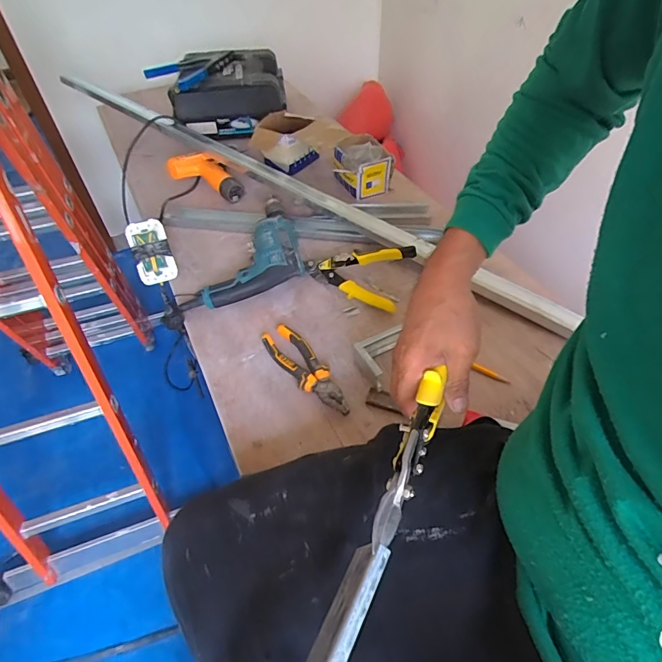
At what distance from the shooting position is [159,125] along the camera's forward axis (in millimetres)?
1055

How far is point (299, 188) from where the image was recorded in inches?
36.33

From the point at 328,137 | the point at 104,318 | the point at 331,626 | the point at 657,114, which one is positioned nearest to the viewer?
the point at 657,114

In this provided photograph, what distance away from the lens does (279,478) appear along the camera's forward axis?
44.0 centimetres

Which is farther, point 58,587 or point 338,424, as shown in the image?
point 58,587

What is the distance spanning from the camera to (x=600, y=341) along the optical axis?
26.0 cm

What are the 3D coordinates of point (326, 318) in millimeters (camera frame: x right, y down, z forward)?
(-7, -22, 718)

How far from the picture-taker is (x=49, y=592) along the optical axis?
1018 mm

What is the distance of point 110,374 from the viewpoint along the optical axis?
1.413 meters

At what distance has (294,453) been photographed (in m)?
0.551

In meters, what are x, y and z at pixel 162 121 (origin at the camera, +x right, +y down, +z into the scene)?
(-0.419, -0.521, 1.051)

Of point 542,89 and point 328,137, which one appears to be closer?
point 542,89

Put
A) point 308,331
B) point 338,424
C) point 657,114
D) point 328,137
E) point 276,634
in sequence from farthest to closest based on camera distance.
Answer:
1. point 328,137
2. point 308,331
3. point 338,424
4. point 276,634
5. point 657,114

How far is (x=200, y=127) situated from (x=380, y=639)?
1.149 m

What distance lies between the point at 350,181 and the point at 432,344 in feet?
2.063

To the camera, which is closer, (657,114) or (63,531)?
(657,114)

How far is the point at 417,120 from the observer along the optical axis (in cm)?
167.3

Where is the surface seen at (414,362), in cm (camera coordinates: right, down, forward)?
(8.1, 3.0, 40.7)

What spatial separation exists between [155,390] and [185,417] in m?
0.262

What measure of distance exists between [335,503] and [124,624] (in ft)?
3.031

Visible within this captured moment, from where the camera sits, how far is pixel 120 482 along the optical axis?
1.158 metres

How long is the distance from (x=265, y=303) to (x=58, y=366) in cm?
102.5

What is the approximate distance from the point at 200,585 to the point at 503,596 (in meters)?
0.268
